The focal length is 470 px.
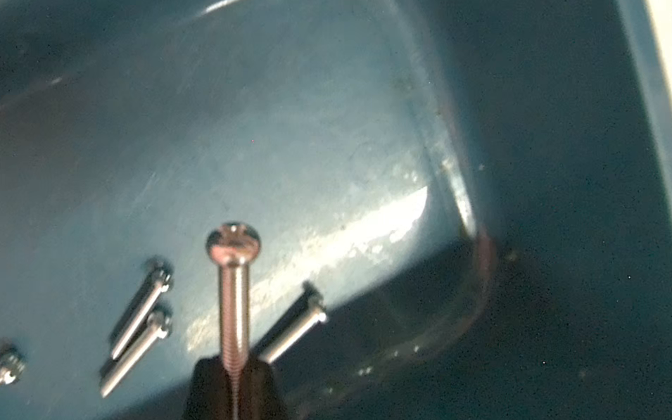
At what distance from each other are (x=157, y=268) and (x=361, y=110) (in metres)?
0.08

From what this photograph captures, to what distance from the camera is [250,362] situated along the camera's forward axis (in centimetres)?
9.5

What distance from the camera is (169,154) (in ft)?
0.47

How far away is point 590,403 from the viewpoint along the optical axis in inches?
6.05

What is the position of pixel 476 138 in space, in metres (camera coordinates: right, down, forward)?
(0.043, -0.023, 0.162)

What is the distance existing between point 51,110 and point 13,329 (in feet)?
0.24

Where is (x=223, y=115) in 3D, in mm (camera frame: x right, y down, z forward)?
(-35, -28, 143)

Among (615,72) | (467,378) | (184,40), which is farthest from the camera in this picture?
(467,378)

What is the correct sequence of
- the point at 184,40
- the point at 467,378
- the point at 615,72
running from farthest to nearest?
1. the point at 467,378
2. the point at 184,40
3. the point at 615,72

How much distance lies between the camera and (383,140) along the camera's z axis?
0.16 metres

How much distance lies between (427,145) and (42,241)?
5.09 inches

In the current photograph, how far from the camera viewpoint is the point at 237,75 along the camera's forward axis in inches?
5.49

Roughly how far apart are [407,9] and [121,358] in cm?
14.5

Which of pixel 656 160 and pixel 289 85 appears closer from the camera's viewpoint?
pixel 656 160

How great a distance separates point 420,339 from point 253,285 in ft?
0.21

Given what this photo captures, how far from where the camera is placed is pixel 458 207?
0.17m

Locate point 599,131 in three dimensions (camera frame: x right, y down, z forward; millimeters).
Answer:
(57, -18, 119)

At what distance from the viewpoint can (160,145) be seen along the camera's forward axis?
0.14 metres

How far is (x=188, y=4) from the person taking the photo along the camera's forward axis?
0.13 metres

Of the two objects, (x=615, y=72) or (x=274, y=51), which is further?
(x=274, y=51)

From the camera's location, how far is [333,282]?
174mm

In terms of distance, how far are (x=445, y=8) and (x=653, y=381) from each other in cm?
10.1

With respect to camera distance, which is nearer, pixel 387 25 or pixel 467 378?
pixel 387 25
